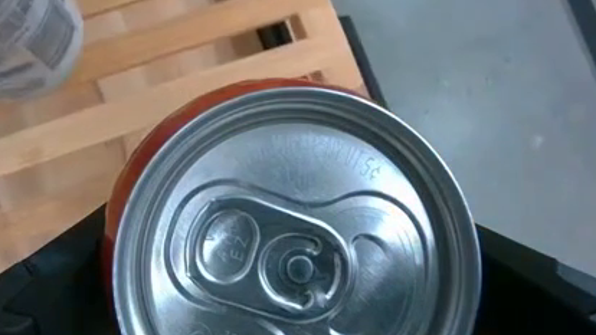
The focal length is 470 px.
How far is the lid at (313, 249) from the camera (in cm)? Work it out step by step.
True span: about 5.3 cm
Edge pixels: (117, 249), (477, 249)
Apparent span = 477 - 117 = 360 px
Distance = focal length * true span / apparent span = 470 * 5.3 / 360 = 6.9 cm
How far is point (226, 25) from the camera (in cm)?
20.3
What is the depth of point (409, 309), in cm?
6.8
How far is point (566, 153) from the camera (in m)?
1.271
